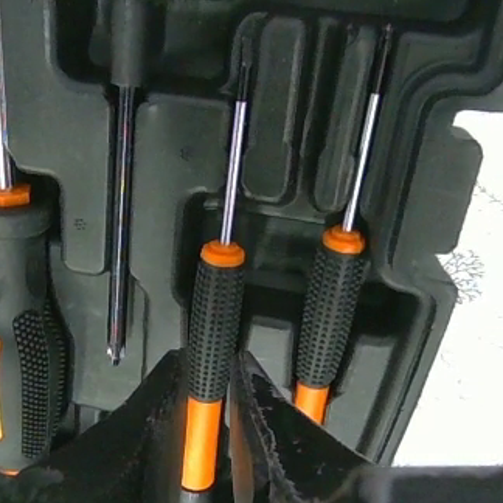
(1) Would a person facing the camera need to reach to their right to get the thin screwdriver near <337, 270>? Format: JSON
Solution: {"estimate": "no"}
(2) Suppose someone pokes the thin metal shaft near <382, 53> so it slides right in the picture; does it go away from the centre or toward the centre of the frame? Format: JSON
Solution: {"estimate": "away from the centre"}
